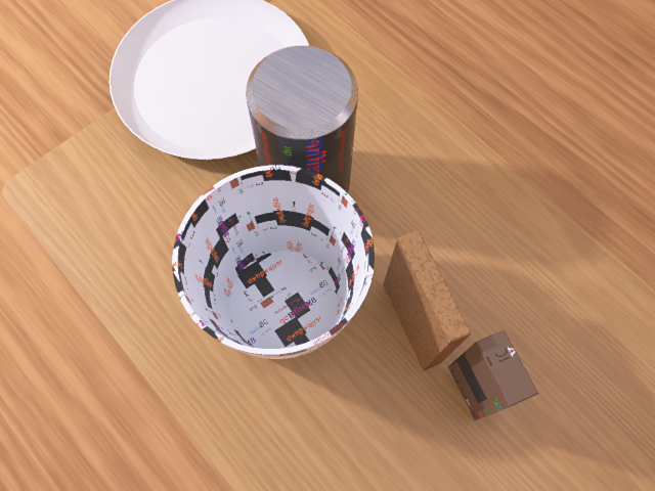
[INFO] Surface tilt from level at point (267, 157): 90 deg
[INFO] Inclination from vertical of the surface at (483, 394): 0 deg
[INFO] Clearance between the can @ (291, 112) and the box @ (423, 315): 0.066 m
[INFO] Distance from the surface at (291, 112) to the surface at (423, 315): 0.142 m
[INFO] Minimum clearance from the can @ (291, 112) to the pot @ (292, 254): 0.006 m
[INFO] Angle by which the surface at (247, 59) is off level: 0 deg
